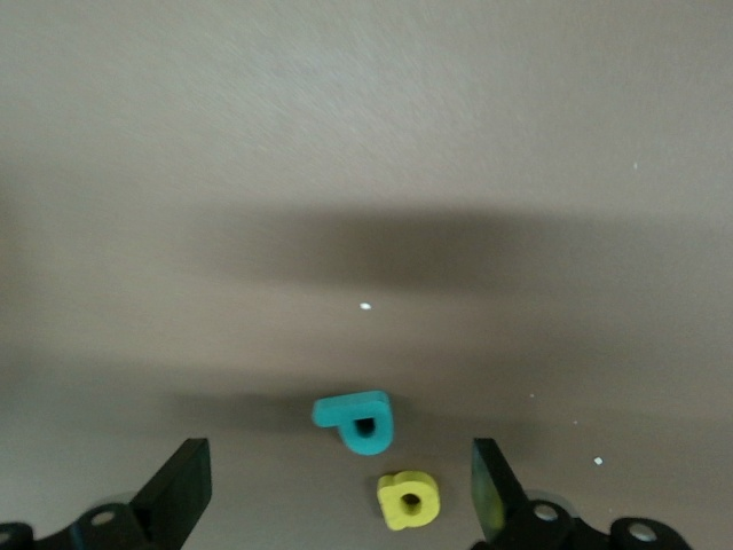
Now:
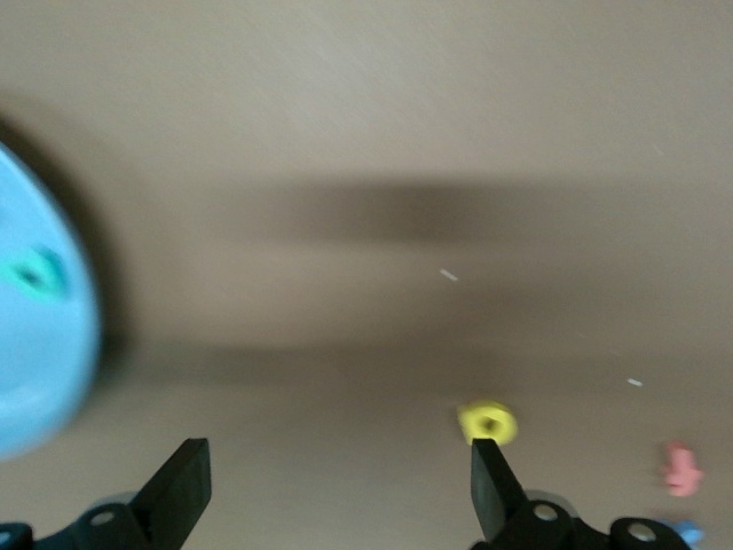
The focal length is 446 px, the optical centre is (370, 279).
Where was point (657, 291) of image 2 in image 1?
[628, 348]
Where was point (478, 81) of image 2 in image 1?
[408, 62]
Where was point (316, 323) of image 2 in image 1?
[196, 355]
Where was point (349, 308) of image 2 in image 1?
[238, 339]
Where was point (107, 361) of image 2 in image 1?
out of view
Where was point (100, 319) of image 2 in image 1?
out of view
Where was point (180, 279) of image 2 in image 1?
[25, 284]
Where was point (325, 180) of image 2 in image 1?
[212, 173]
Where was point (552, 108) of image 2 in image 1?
[501, 104]
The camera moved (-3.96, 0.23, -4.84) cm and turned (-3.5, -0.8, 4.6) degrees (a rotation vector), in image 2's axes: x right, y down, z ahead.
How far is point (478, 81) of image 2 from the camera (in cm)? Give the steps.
In image 1: (408, 62)
Lens distortion: small
Corrected for the turn = (408, 62) rotated by (3.5, 0.8, -4.6) degrees = (396, 24)
Disparity in x = 396 - 478 = -82 px
Pixels from centre = 396 - 370 = 26 px
Depth = (focal length · move right - pixels from centre · move ahead) / disparity = (446 · (-3.96) - 26 · (-4.84)) / (-82) = (-1766.16 - (-125.84)) / (-82) = -1640.32 / (-82) = 20.0 cm
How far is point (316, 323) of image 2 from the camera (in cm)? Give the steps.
In image 1: (196, 355)
Lens distortion: small
Corrected for the turn = (196, 355) rotated by (3.5, 0.8, -4.6) degrees = (210, 340)
Disparity in x = 210 - 316 = -106 px
Pixels from centre = 210 - 370 = -160 px
Depth = (focal length · move right - pixels from centre · move ahead) / disparity = (446 · (-3.96) - (-160) · (-4.84)) / (-106) = (-1766.16 - 774.4) / (-106) = -2540.56 / (-106) = 24.0 cm
